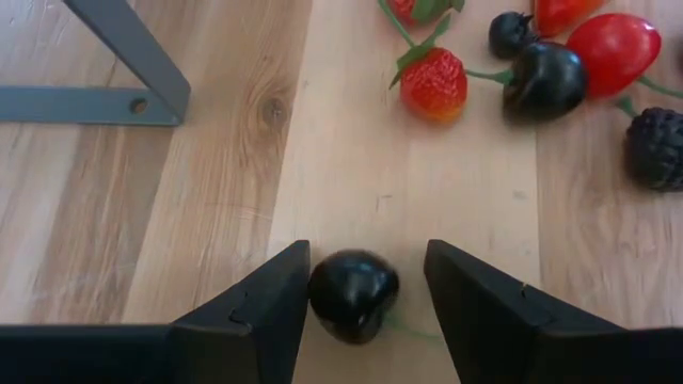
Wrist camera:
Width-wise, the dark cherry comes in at 2 cm.
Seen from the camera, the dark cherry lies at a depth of 9 cm.
